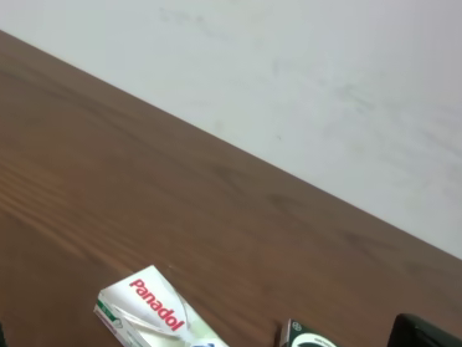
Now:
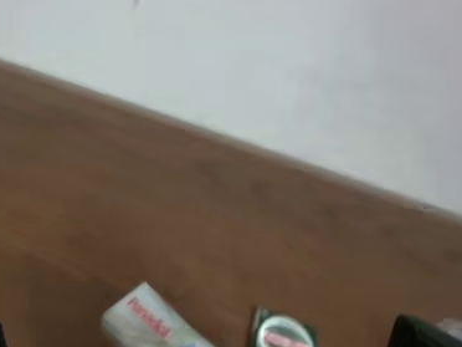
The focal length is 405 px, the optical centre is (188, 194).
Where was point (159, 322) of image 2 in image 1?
[169, 312]
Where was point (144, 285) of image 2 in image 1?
[152, 269]
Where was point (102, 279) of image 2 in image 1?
[97, 258]
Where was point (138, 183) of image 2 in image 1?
[148, 170]
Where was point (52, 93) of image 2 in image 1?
[62, 74]
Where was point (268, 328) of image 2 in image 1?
[302, 345]
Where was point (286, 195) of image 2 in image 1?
[307, 214]
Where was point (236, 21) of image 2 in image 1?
[274, 21]
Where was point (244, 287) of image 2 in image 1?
[265, 298]
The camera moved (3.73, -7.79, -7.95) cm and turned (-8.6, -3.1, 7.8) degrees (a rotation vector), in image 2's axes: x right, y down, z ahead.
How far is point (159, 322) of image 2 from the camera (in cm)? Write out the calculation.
Same point in image 1: (169, 312)
Lens distortion: small
Corrected for the turn = (169, 312) rotated by (8.6, 3.1, -7.8) degrees = (203, 248)
Shift in y = 248 − 322 = -74 px
Pixels from centre = 248 − 194 = 54 px
Depth = (focal length × move down − pixels from centre × move ahead) / shift = (405 × (-7.79) − 54 × (-7.95)) / (-74) = (-3154.95 − (-429.3)) / (-74) = -2725.65 / (-74) = 36.8 cm
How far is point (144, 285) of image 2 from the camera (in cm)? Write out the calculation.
Same point in image 1: (152, 269)
Lens distortion: small
Corrected for the turn = (152, 269) rotated by (8.6, 3.1, -7.8) degrees = (181, 210)
Shift in y = 210 − 285 = -75 px
Pixels from centre = 210 − 194 = 16 px
Depth = (focal length × move down − pixels from centre × move ahead) / shift = (405 × (-7.79) − 16 × (-7.95)) / (-75) = (-3154.95 − (-127.2)) / (-75) = -3027.75 / (-75) = 40.4 cm
